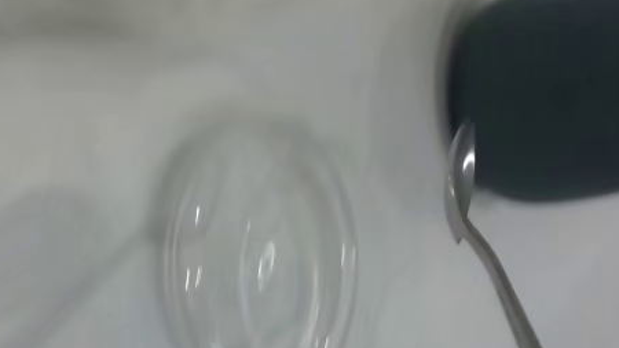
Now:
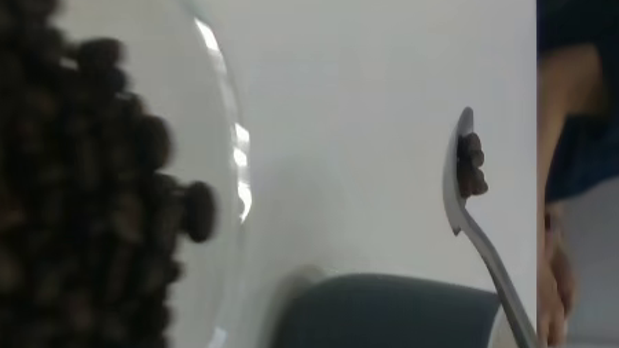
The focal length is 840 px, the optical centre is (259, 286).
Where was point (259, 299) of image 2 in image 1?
[435, 27]
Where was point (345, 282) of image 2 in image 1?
out of view
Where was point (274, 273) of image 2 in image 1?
[447, 5]
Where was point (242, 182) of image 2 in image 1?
out of view
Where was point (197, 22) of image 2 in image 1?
out of view
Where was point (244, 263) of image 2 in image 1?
out of view
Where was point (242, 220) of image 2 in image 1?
out of view
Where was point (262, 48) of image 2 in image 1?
out of view
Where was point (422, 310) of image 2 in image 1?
out of view
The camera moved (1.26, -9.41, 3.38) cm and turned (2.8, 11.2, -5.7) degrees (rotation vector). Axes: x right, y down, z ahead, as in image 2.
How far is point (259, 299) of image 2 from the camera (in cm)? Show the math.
In image 1: (435, 27)
Lens distortion: small
Without the rotation = (435, 27) rotated by (-2.8, -11.2, 5.7) degrees = (289, 87)
Shift in y = 87 − 299 = -212 px
Pixels from centre = 87 − 286 = -199 px
Depth = (focal length × move down − pixels from centre × move ahead) ÷ shift = (840 × (-9.41) − (-199) × 3.38) ÷ (-212) = (-7904.4 − (-672.62)) ÷ (-212) = -7231.78 ÷ (-212) = 34.1 cm
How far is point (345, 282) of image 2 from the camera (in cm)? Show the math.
In image 1: out of view, so can't triangulate
Depth ≈ 34.8 cm
